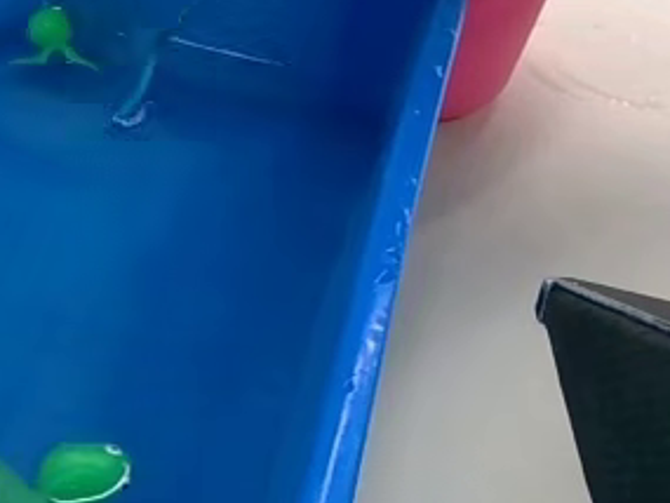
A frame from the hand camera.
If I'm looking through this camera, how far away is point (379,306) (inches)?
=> The camera is 7.9 in from point (379,306).
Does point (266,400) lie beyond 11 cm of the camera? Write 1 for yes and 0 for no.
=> 1
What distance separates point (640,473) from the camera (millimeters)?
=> I'd say 85 mm.
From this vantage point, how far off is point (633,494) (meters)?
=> Depth: 0.087 m.
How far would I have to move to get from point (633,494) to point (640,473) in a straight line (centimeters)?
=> About 0.3 cm.
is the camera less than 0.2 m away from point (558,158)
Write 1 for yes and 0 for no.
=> 0
